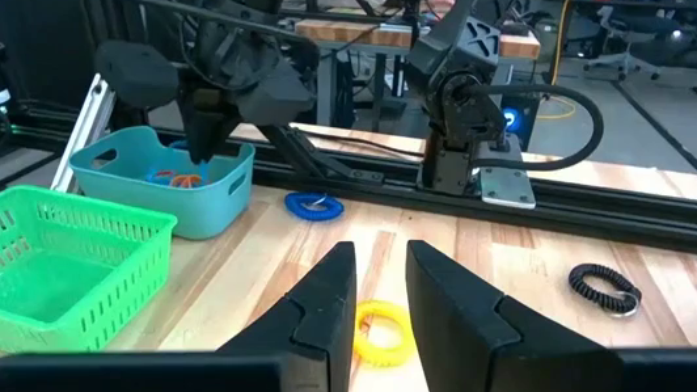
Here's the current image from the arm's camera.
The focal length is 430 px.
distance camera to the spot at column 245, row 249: 14.6 inches
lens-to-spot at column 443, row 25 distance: 14.2 inches
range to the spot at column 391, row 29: 52.2 inches
